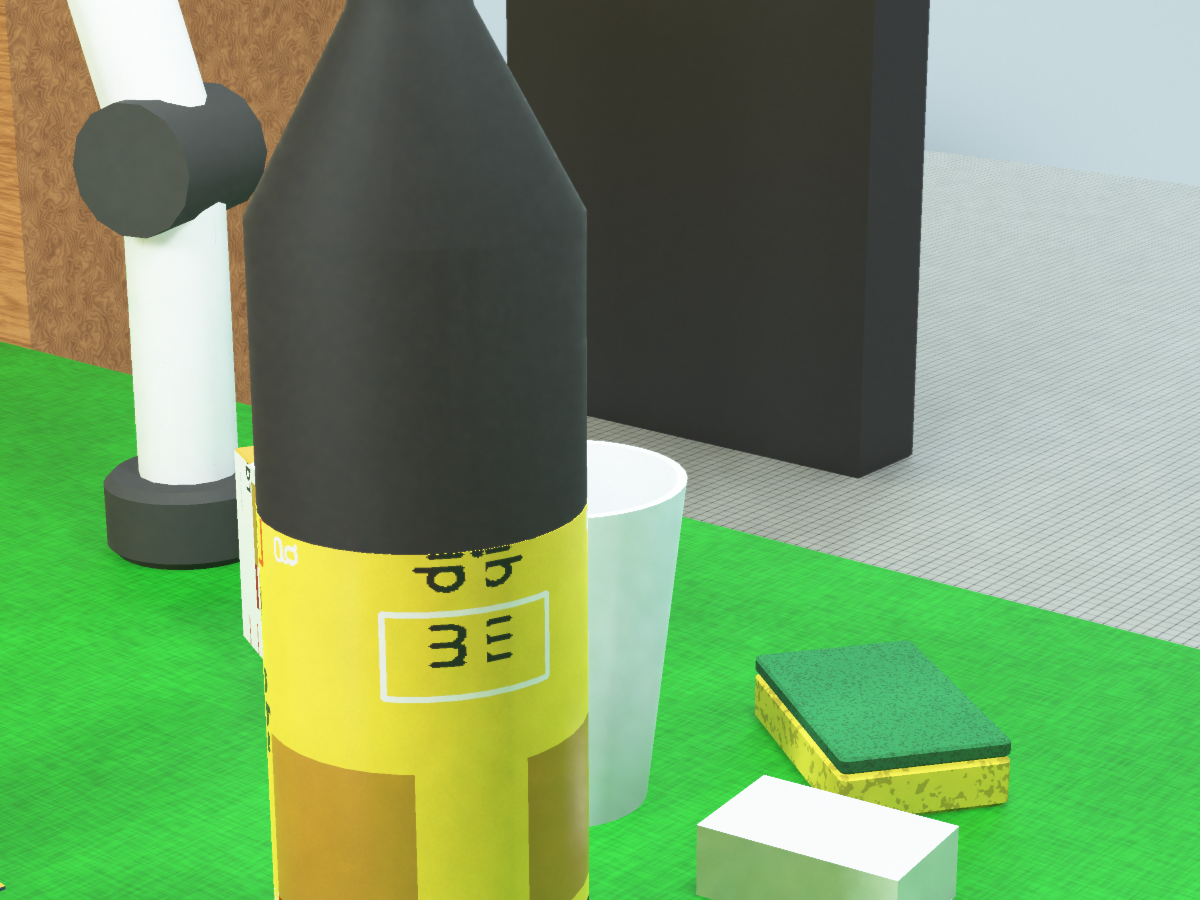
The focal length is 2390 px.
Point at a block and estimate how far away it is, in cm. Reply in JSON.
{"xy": [821, 848], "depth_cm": 72.8}
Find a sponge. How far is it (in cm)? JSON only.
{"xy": [882, 728], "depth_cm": 81.2}
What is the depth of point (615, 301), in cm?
359.2
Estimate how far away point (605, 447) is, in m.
0.82
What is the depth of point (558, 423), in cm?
60.5
